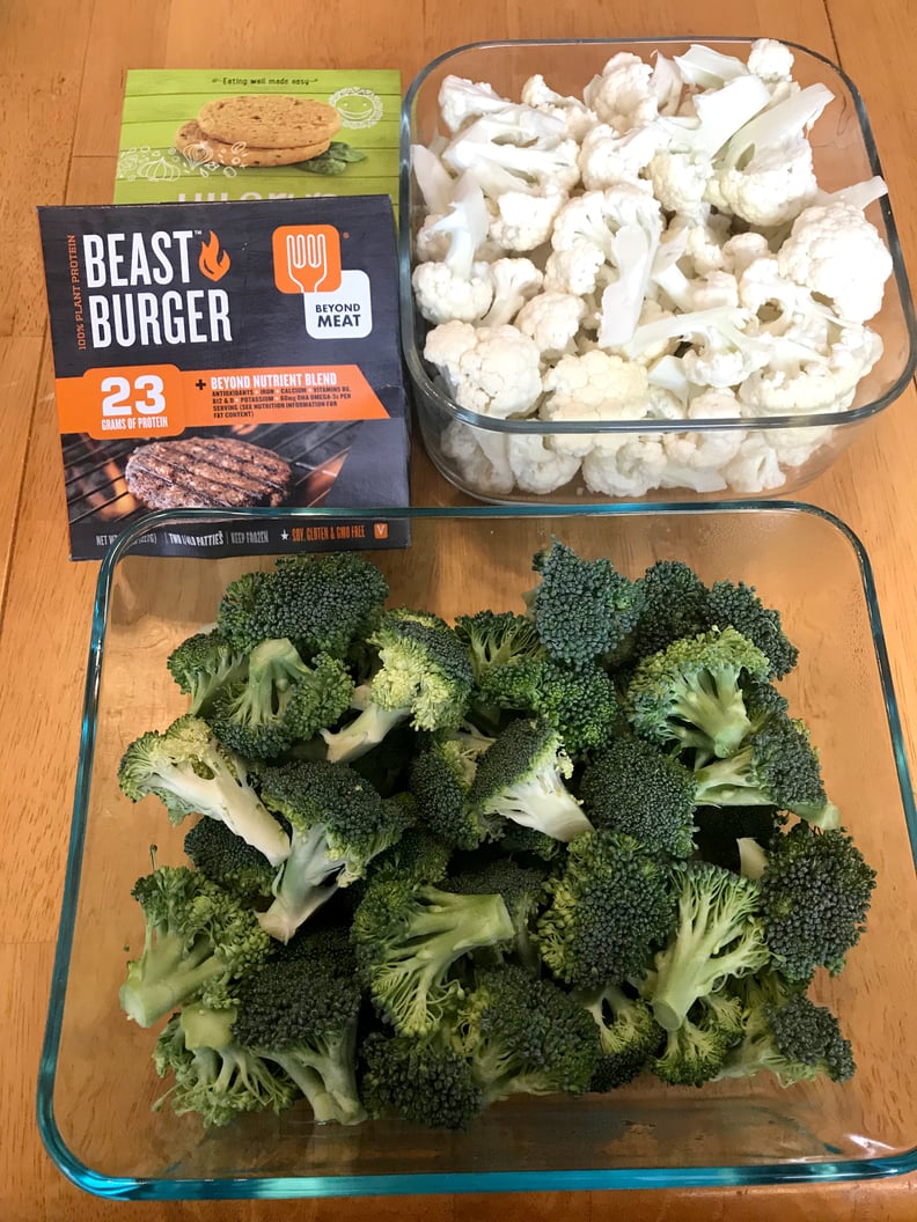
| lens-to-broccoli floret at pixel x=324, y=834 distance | 20 in. |
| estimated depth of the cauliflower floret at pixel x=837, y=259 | 24 in. |
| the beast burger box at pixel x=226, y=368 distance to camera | 25 in. |
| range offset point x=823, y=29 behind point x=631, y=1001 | 10 in. |
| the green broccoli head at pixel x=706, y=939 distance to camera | 20 in. |
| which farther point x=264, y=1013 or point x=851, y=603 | Point x=851, y=603. |
